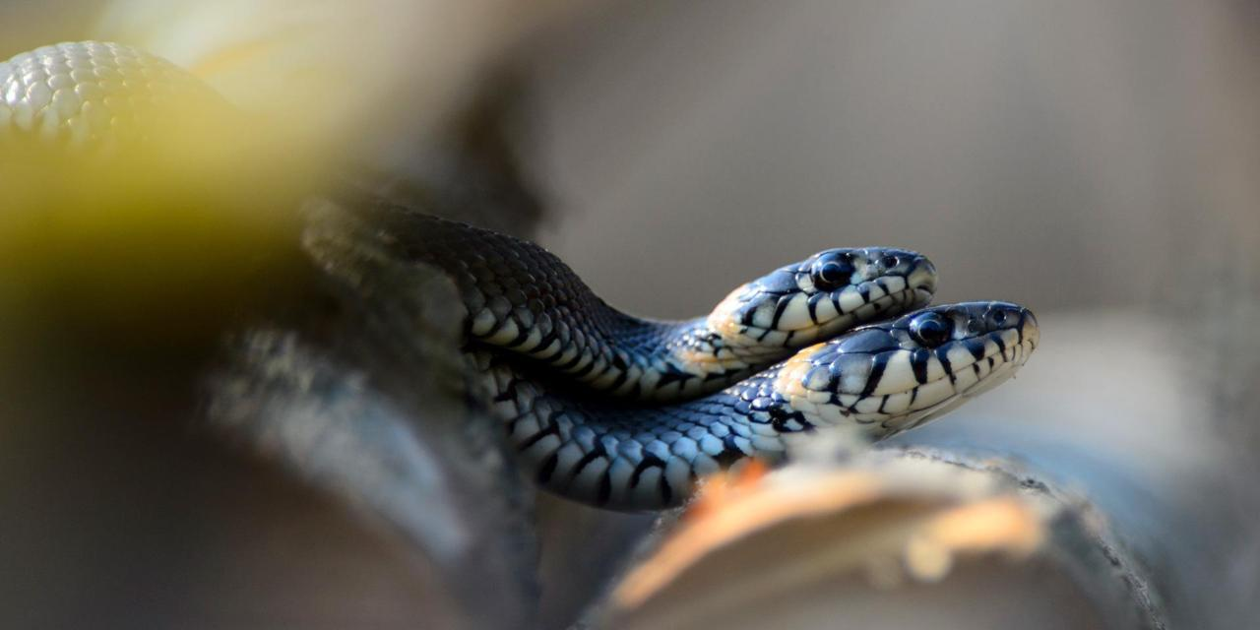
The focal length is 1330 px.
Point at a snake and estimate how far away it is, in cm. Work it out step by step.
Position in the image: (651, 346)
Opposite edges: (347, 206), (927, 301)
Span in pixels = √((927 - 347)² + (301 - 206)²) = 588 px
Actual span ≈ 5.8 cm
Distance from the camera = focal length × actual span / span in pixels = 1330 × 5.8 / 588 = 13.1 cm
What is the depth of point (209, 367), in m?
0.07
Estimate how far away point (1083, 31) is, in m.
0.15
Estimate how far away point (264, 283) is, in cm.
7.8
